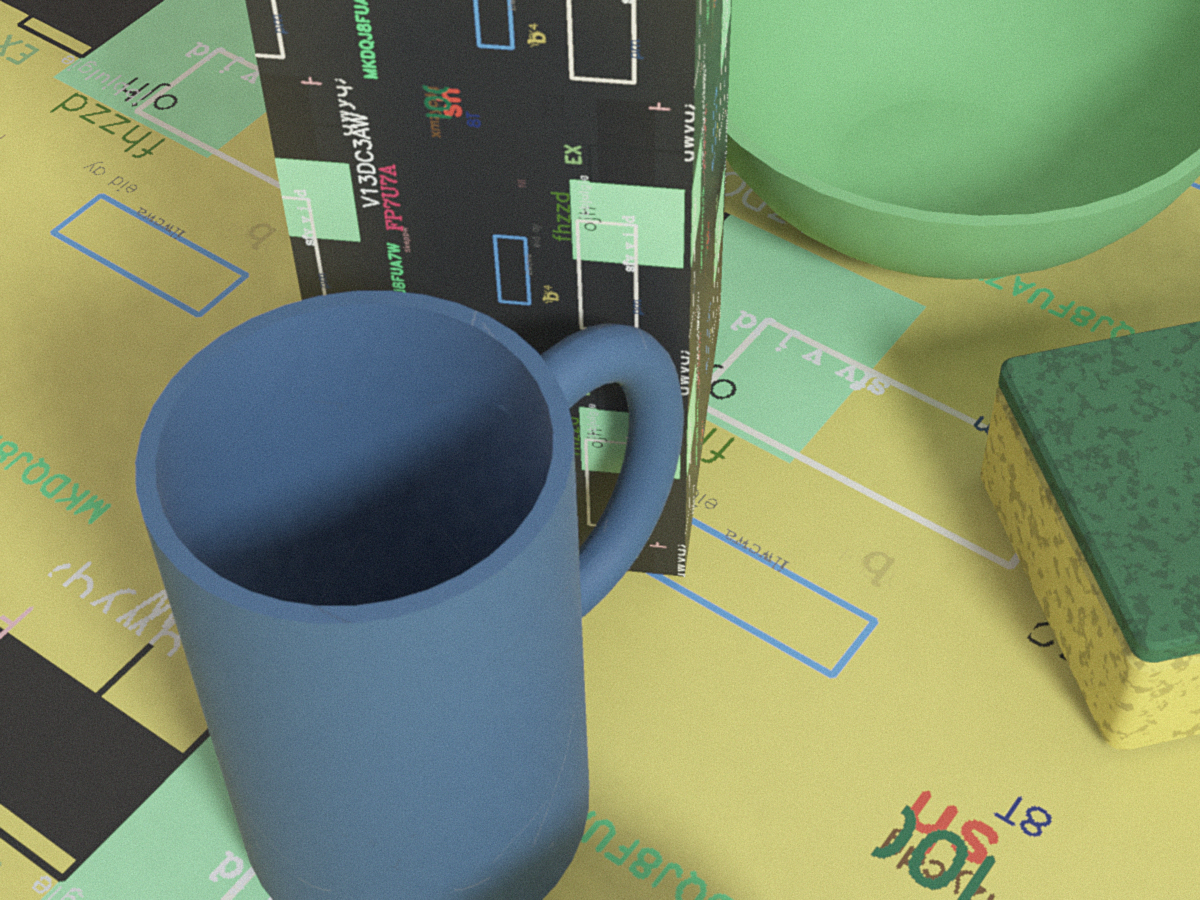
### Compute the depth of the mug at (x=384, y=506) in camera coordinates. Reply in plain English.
14.1 inches from the camera.

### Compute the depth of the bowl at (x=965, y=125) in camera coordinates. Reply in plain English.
19.3 inches from the camera.

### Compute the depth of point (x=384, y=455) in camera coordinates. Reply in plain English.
13.7 inches from the camera.

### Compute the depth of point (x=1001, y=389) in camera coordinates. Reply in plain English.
15.7 inches from the camera.

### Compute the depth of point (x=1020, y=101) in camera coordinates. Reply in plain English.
19.5 inches from the camera.

